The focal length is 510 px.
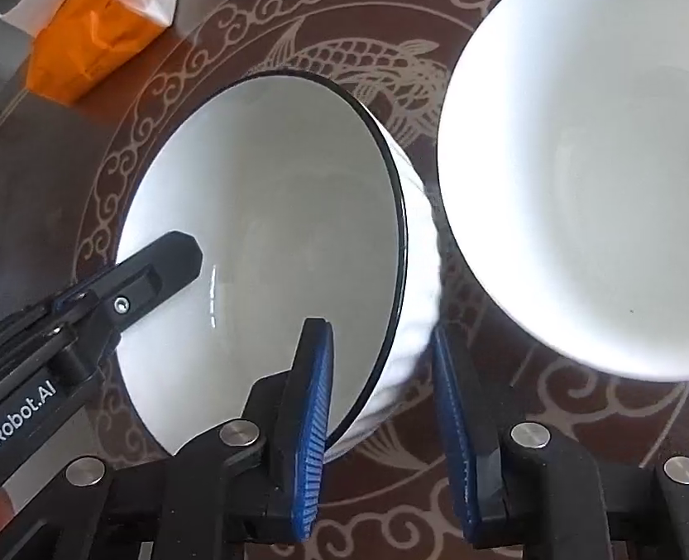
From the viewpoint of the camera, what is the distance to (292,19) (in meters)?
0.24

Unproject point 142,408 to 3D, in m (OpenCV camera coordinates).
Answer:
(-0.065, 0.043, 0.153)

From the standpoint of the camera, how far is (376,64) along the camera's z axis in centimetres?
20.7

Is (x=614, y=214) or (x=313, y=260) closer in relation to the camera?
(x=614, y=214)

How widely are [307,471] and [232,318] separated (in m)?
0.10

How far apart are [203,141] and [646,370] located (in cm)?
14.6

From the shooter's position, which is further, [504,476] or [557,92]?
[557,92]

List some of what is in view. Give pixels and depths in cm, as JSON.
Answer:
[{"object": "plain white bowl", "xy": [662, 170], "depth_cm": 12.2}]

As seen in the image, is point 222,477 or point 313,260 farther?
point 313,260

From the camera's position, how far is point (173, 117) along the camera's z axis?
11.17 inches

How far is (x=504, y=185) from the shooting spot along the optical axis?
12.6 centimetres

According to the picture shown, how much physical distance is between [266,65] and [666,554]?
10.18 inches

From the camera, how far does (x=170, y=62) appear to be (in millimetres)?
298

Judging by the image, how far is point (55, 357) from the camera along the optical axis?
11.4cm

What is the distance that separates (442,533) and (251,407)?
108 mm

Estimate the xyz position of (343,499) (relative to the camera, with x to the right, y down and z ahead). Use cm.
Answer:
(-0.1, 8.6, 18.7)

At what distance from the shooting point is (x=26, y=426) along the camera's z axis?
0.10 metres

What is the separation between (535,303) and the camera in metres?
0.11
